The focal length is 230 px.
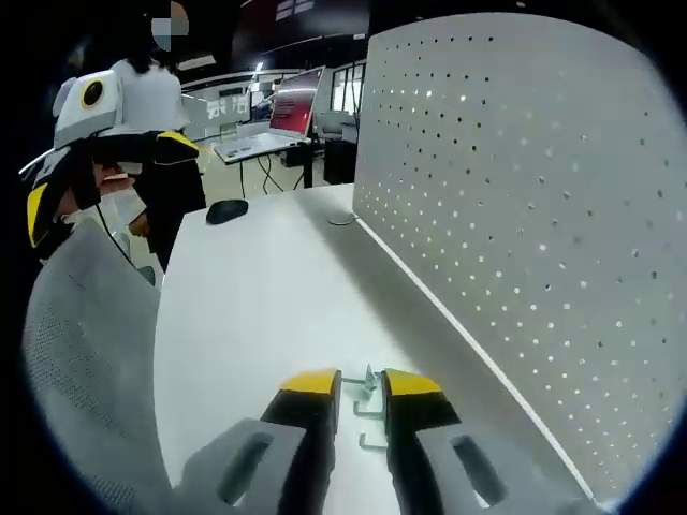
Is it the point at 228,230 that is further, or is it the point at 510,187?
the point at 228,230

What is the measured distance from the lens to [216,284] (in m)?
0.282

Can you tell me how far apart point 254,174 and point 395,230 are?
3.272 meters

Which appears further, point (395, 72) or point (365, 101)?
point (365, 101)

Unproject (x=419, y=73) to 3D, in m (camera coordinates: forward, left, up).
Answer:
(0.198, -0.077, 0.234)

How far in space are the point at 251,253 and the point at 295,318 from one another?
154 millimetres

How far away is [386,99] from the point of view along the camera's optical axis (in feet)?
0.874

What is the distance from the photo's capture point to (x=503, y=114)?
5.38 inches

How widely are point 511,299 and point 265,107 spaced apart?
16.140ft

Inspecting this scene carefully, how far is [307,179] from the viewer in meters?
0.807

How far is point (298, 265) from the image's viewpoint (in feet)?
1.091

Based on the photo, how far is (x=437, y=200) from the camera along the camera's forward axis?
24.8cm

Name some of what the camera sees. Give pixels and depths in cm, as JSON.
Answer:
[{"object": "open laptop", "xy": [281, 123], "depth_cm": 67.4}, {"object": "pegboard", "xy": [537, 215], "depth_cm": 14.3}, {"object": "long white tabletop", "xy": [247, 311], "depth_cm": 25.5}, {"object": "hooks", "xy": [368, 413], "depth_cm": 17.6}]

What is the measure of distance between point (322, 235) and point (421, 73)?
309 mm

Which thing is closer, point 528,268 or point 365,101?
point 528,268

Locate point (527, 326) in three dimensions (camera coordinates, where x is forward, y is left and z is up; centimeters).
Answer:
(16.8, -16.6, -6.2)

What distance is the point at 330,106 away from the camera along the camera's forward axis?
4.606 metres

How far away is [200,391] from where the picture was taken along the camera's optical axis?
164 millimetres
